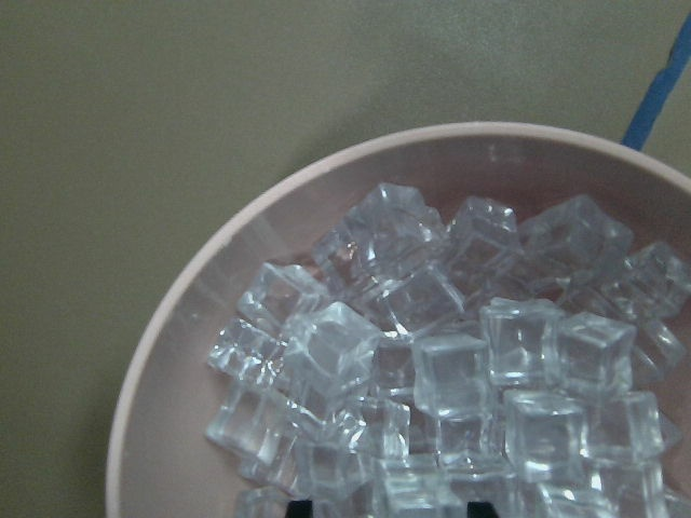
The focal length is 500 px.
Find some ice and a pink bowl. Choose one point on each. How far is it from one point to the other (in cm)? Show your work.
Ice: at (519, 328), depth ≈ 16.5 cm
Pink bowl: at (166, 472), depth ≈ 15.7 cm
Difference in the image plane ≈ 12.2 cm
Depth difference = 16.5 − 15.7 = 0.8 cm
Distance = √(difference in the image plane² + depth difference²) = √(12.2² + 0.8²) = 12.2 cm
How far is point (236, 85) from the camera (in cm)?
22.5
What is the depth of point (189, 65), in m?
0.224
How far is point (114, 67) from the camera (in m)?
0.224
